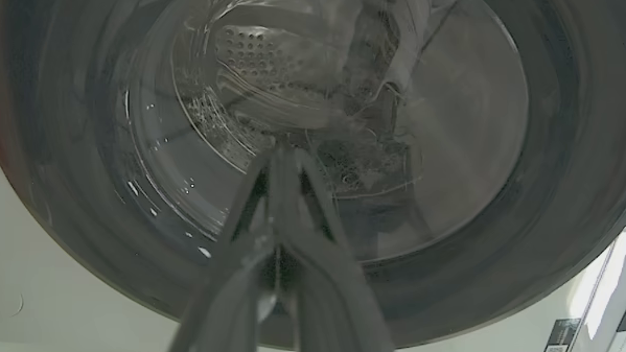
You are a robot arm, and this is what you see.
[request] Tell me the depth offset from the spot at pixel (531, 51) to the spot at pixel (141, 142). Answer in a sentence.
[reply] The extra depth of the spot at pixel (141, 142) over the spot at pixel (531, 51) is 7.0 cm.
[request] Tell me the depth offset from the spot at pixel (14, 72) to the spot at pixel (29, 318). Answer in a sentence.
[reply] The extra depth of the spot at pixel (29, 318) over the spot at pixel (14, 72) is 23.5 cm.
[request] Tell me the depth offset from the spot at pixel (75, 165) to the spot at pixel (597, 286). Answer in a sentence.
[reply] The extra depth of the spot at pixel (597, 286) over the spot at pixel (75, 165) is 11.5 cm.
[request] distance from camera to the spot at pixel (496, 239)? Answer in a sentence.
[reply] Looking through the camera, the spot at pixel (496, 239) is about 42.5 cm away.
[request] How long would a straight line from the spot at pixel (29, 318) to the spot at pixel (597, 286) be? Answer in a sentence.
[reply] The spot at pixel (29, 318) and the spot at pixel (597, 286) are 58.9 cm apart.
